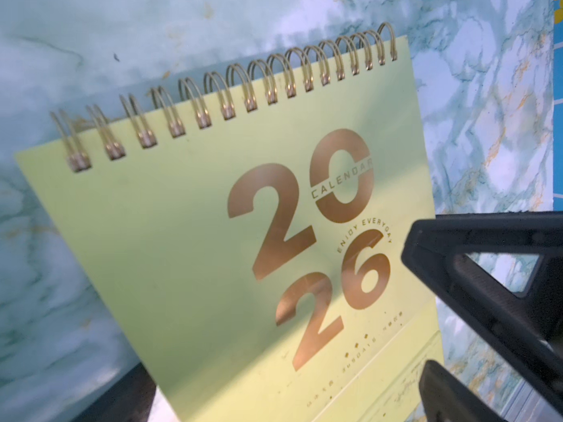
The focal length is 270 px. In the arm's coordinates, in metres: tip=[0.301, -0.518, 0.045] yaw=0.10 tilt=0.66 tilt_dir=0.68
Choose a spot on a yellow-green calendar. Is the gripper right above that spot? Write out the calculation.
Yellow-green calendar: at (233, 207)
Going straight down, the gripper lands at: (260, 351)
Offset right in the image: about -0.011 m
Offset up in the image: about 0.055 m
Image right, in the arm's axes = (cos(yaw), sin(yaw)) = (cos(0.10), sin(0.10)) = (0.995, 0.100)
Image up, in the arm's axes = (-sin(yaw), cos(yaw)) = (-0.100, 0.995)
Move = offset right * image right + offset up * image up = -0.011 * (0.995, 0.100) + 0.055 * (-0.100, 0.995) = (-0.016, 0.054) m
New position = tip + move = (0.301, -0.518) + (-0.016, 0.054) = (0.285, -0.464) m
Distance to move = sqrt((-0.016)^2 + 0.054^2) = 0.056 m
Lined up (within 0.02 m)? 0.056 >= 0.02, so no
